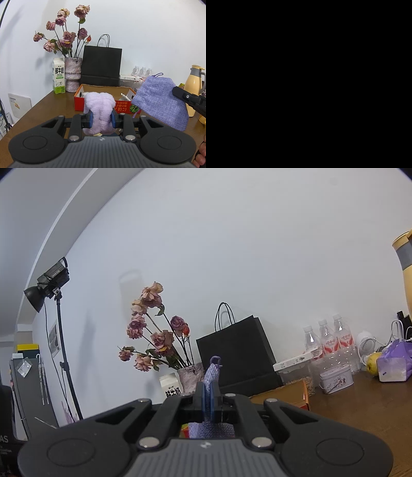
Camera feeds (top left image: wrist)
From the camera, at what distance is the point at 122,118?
0.340 feet

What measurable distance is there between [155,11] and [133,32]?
0.38 m

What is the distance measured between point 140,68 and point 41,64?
842mm

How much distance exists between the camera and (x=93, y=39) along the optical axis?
2.198 feet

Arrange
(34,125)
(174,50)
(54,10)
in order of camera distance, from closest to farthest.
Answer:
1. (34,125)
2. (54,10)
3. (174,50)

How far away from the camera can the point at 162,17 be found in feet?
1.98

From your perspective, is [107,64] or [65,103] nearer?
[65,103]

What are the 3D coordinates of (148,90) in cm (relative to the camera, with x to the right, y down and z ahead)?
(10.4, 0.9, 19.8)

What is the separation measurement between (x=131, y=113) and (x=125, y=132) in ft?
1.34

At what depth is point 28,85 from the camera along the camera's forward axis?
74.0 centimetres

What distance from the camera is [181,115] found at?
130 mm

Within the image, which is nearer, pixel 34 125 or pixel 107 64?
pixel 34 125

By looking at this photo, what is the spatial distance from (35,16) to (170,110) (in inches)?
44.44

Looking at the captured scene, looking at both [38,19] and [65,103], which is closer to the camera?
[65,103]

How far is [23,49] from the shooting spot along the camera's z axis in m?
0.64

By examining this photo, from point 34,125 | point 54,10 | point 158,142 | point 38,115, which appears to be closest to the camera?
point 158,142

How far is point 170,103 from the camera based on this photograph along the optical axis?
0.15 meters

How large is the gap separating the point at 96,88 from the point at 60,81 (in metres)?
0.25

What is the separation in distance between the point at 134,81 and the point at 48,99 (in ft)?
1.84

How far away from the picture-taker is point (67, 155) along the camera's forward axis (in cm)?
4.1

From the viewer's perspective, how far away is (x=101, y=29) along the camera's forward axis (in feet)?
2.14

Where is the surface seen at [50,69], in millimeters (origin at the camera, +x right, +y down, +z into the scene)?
(-431, -139, 714)

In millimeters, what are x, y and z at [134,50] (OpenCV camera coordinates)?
(260, -279, 700)
